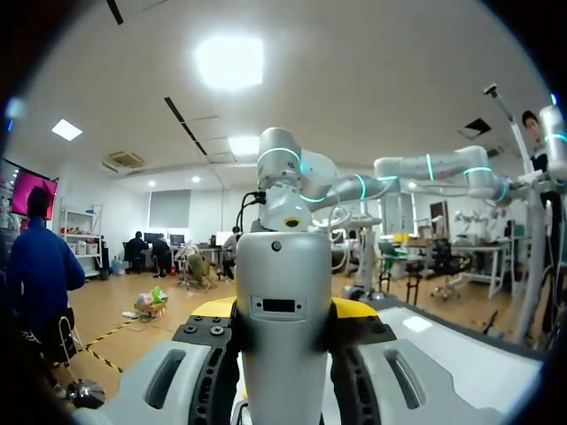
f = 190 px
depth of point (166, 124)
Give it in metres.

2.037 m

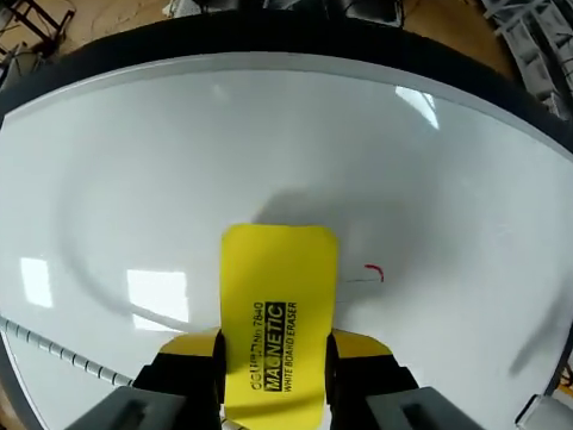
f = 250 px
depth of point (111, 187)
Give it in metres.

0.139 m

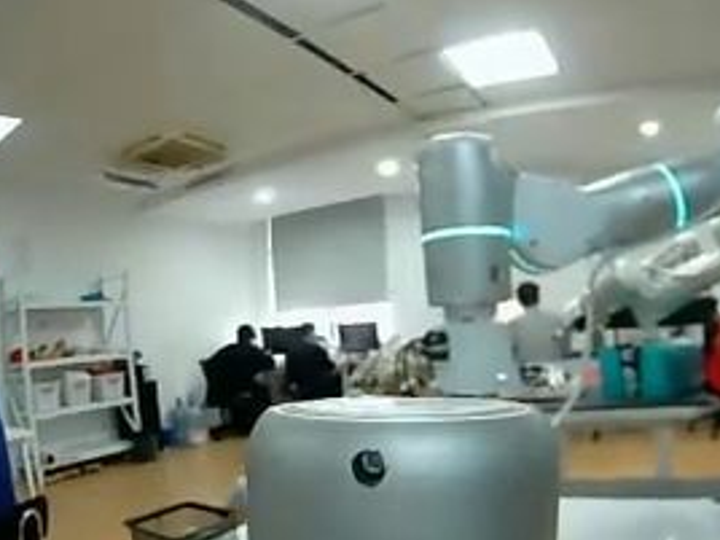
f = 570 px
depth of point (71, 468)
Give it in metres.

4.288 m

